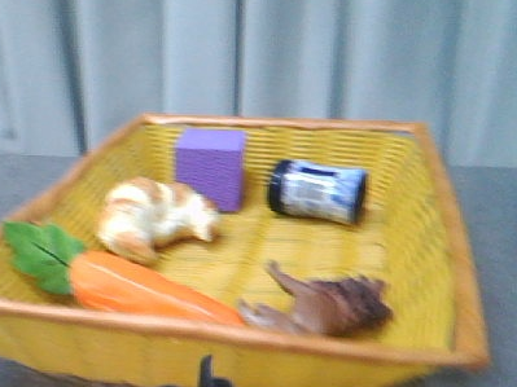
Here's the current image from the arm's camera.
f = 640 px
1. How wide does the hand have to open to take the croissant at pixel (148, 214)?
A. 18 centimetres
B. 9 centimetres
B. 9 centimetres
